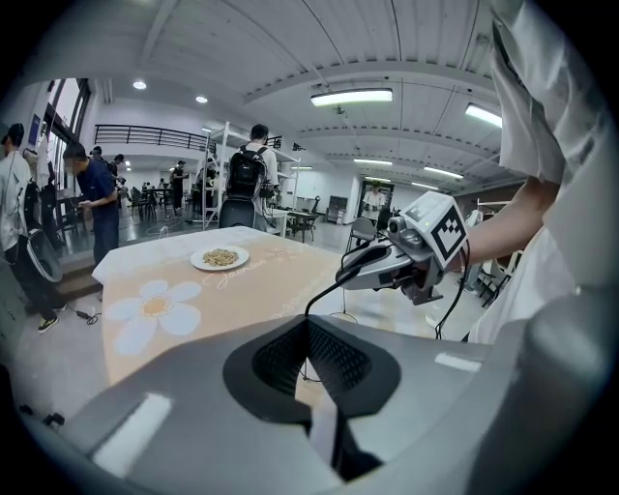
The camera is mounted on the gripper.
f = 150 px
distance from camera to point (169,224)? 2.461 meters
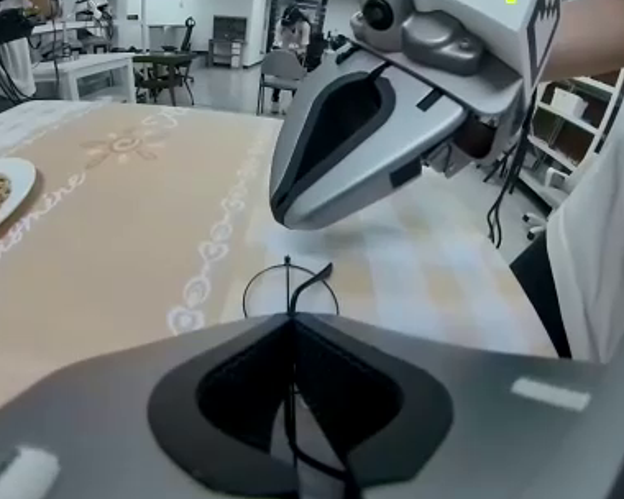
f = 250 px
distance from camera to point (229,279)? 0.144 meters
